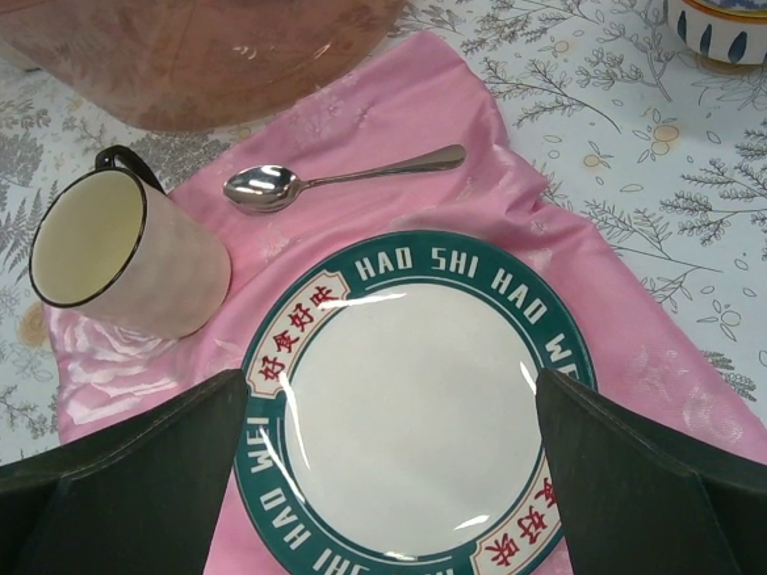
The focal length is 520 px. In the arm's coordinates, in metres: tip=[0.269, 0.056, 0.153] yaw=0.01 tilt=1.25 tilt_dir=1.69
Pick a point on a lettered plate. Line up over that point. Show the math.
Lettered plate: at (392, 470)
Where the gripper would land: (473, 438)
Error right in the picture ≈ -0.044 m
Error up in the picture ≈ -0.015 m
Picture right, in the arm's axes = (cos(yaw), sin(yaw)) = (cos(0.01), sin(0.01)) = (1.000, 0.010)
Picture up, in the arm's axes = (-sin(yaw), cos(yaw)) = (-0.010, 1.000)
Move = error right × picture right + error up × picture up = -0.044 × (1.000, 0.010) + (-0.015) × (-0.010, 1.000) = (-0.044, -0.015) m
New position = tip + move = (0.269, 0.056) + (-0.044, -0.015) = (0.225, 0.041) m
Distance to move = √((-0.044)² + (-0.015)²) = 0.046 m
Lined up already (within 0.02 m)? 0.046 ≥ 0.02, so no
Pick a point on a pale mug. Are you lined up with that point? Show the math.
Pale mug: at (107, 244)
Where the gripper would land: (473, 438)
Error right in the picture ≈ -0.210 m
Error up in the picture ≈ 0.118 m
Picture right, in the arm's axes = (cos(yaw), sin(yaw)) = (cos(0.01), sin(0.01)) = (1.000, 0.010)
Picture up, in the arm's axes = (-sin(yaw), cos(yaw)) = (-0.010, 1.000)
Move = error right × picture right + error up × picture up = -0.210 × (1.000, 0.010) + 0.118 × (-0.010, 1.000) = (-0.211, 0.116) m
New position = tip + move = (0.269, 0.056) + (-0.211, 0.116) = (0.058, 0.172) m
Distance to move = √((-0.211)² + 0.116²) = 0.241 m
Lined up (within 0.02 m)? 0.241 ≥ 0.02, so no
